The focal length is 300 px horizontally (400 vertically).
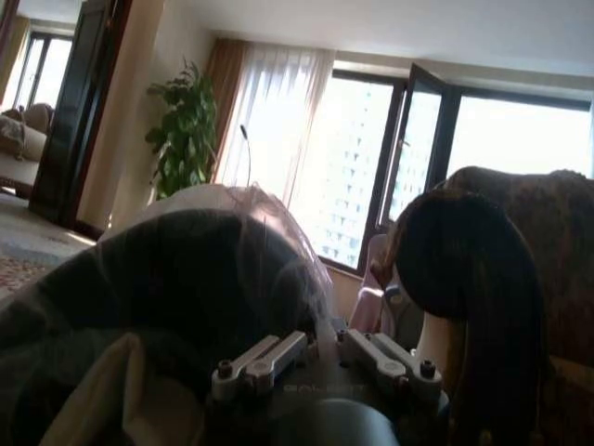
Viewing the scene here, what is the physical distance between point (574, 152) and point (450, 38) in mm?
1516

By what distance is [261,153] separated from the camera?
3.732 metres

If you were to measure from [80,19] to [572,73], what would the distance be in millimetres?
5094

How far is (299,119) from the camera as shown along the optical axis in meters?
3.658

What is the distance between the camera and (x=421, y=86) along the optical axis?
3.257 m

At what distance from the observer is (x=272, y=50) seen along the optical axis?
3.912 m

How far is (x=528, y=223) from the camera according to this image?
3.559 feet

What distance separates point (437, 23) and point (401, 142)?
874mm

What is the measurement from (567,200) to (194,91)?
3.135 meters

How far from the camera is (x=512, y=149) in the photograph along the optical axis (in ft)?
10.242

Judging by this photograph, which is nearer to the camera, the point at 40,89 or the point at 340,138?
the point at 340,138

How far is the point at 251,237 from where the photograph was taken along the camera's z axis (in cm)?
21.9

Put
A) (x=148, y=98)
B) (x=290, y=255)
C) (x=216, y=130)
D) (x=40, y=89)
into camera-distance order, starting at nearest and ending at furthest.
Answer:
1. (x=290, y=255)
2. (x=148, y=98)
3. (x=216, y=130)
4. (x=40, y=89)

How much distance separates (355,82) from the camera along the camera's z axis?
3715mm

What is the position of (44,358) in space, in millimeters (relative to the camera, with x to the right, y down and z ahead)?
(-157, 60, 185)

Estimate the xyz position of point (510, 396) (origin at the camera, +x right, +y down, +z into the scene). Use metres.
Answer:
(0.404, 0.241, 0.575)

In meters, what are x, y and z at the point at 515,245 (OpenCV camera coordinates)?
(0.445, 0.027, 0.618)

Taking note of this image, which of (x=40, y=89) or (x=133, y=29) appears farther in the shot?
(x=40, y=89)

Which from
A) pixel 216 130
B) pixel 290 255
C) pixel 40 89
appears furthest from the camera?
pixel 40 89

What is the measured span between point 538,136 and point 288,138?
265.2cm

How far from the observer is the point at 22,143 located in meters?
3.839

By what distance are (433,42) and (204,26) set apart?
108.65 inches

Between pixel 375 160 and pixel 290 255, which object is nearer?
pixel 290 255
